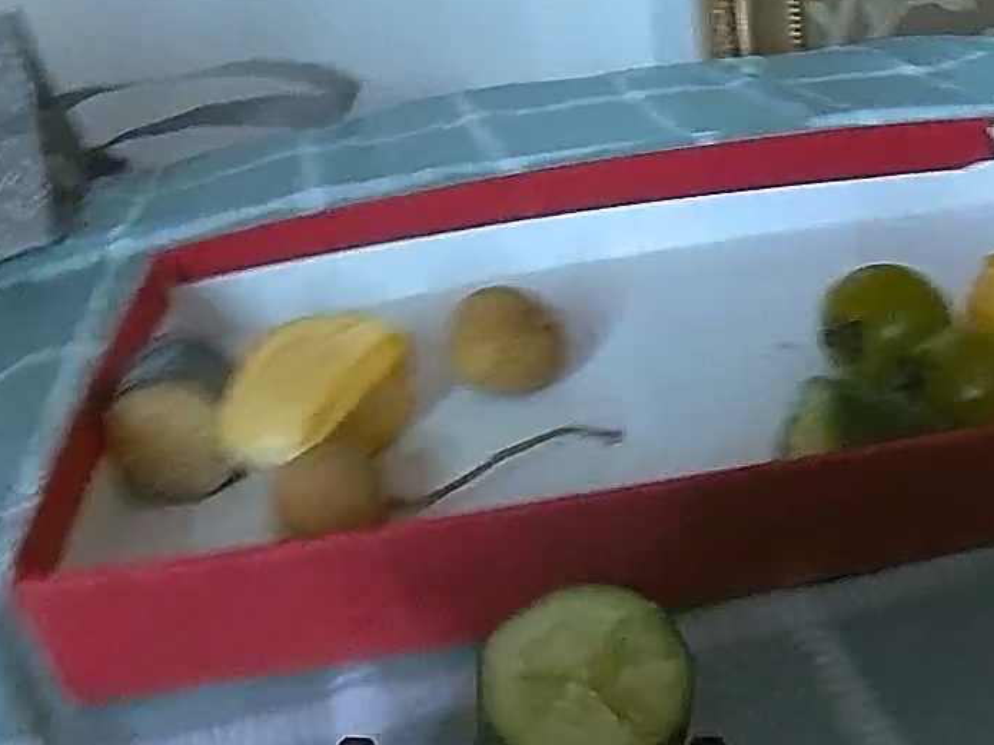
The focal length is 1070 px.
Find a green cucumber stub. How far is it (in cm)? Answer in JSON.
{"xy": [585, 681], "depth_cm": 14.5}
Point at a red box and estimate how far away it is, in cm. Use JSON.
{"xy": [156, 624], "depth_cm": 19.3}
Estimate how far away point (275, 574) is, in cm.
18.9
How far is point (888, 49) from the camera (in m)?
0.632
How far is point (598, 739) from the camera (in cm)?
14.0
